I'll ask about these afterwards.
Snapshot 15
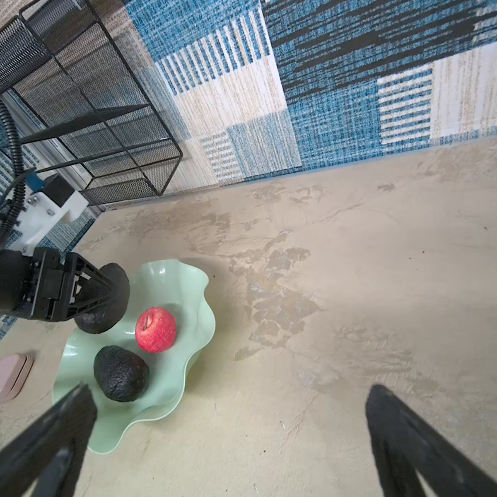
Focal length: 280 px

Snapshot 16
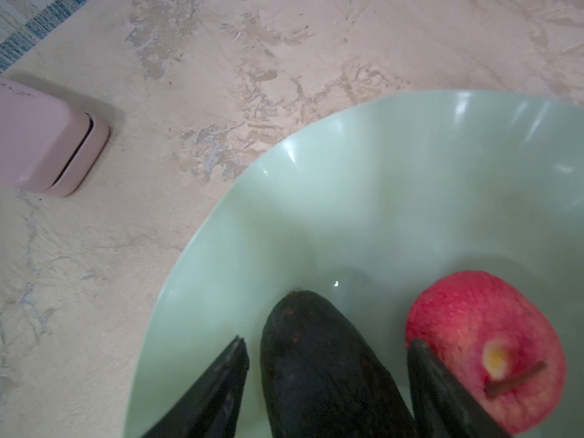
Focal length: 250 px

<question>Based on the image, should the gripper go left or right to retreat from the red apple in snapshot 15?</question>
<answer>right</answer>
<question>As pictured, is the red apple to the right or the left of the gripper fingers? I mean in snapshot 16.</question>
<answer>right</answer>
